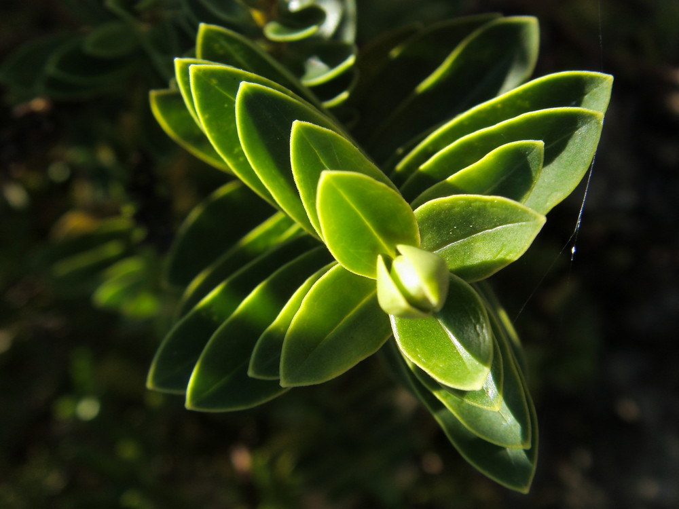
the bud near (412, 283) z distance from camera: 0.102m
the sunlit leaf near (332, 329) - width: 0.012m
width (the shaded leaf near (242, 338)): 0.014m
